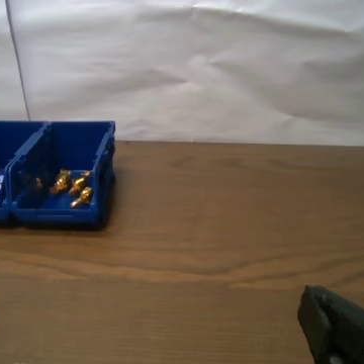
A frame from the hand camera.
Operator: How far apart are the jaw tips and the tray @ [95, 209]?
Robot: approximately 11.0 in
